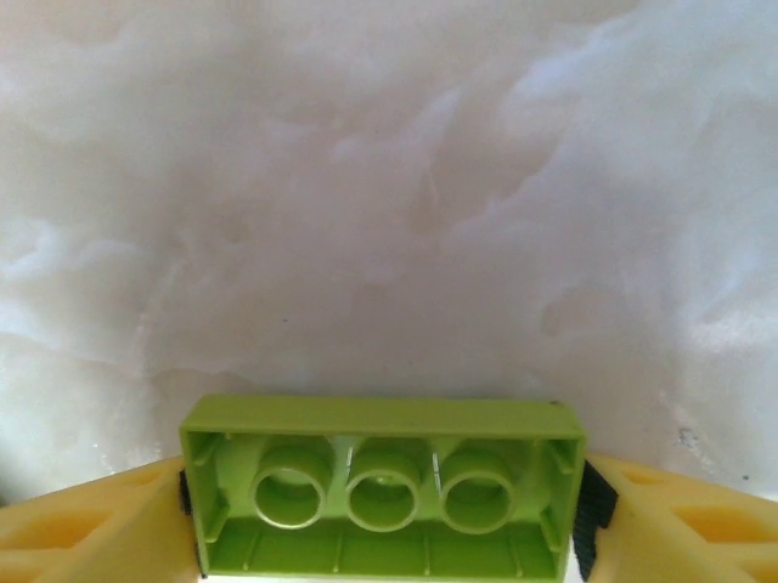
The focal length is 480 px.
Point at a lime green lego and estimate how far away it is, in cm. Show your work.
Location: (311, 486)
Edges: (189, 485), (576, 492)
Apparent span = sqrt((576 - 189)^2 + (492 - 485)^2) = 387 px
Real span ≈ 6.5 cm
Distance = focal length * real span / apparent span = 480 * 6.5 / 387 = 8.1 cm
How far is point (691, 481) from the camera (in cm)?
7.5
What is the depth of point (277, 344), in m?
0.09
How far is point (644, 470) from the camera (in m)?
0.08
